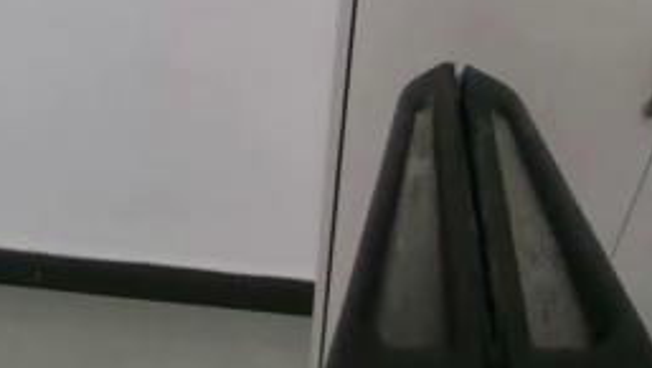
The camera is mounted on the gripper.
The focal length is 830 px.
point [11, 222] camera range ... 113.2 cm.
nearest pick (point [57, 321], point [97, 85]) ... Point [97, 85].
range point [59, 36] to point [630, 260] ... 64.3 cm.
point [630, 260] distance from viewpoint ... 70.4 cm.
distance camera to point [59, 36] ... 93.2 cm.
direct distance point [346, 110]–point [561, 97] ... 15.8 cm.
distance from point [97, 85] to point [57, 321] ... 37.6 cm.
